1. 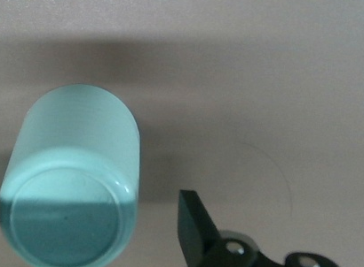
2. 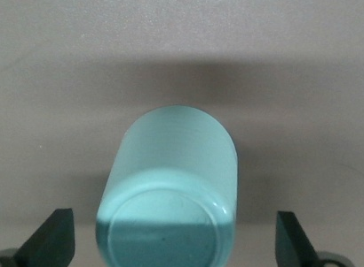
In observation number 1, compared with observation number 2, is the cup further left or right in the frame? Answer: left
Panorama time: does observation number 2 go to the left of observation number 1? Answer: yes
